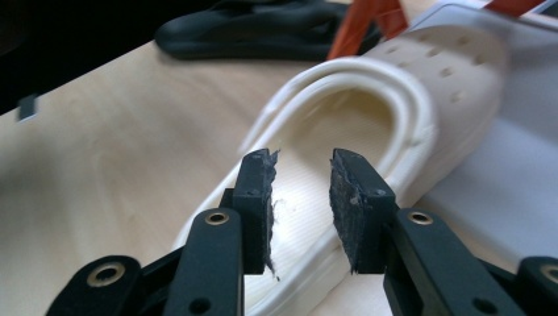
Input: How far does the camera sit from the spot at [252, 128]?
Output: It's 0.280 metres away.
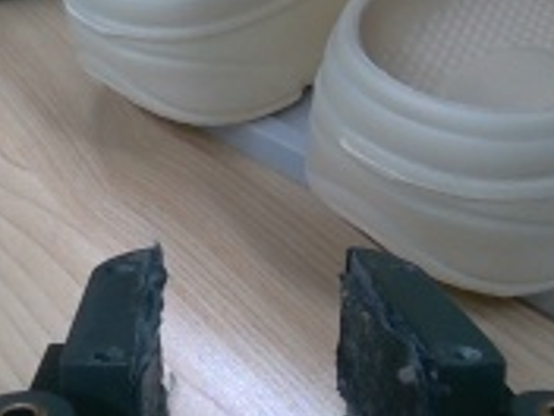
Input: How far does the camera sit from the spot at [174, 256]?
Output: It's 0.208 metres away.
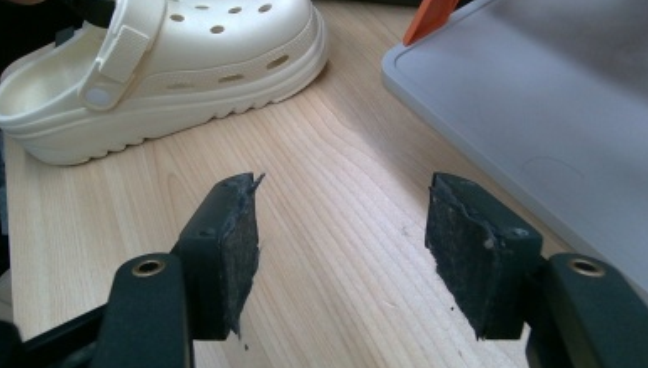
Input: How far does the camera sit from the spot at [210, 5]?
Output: It's 0.254 metres away.
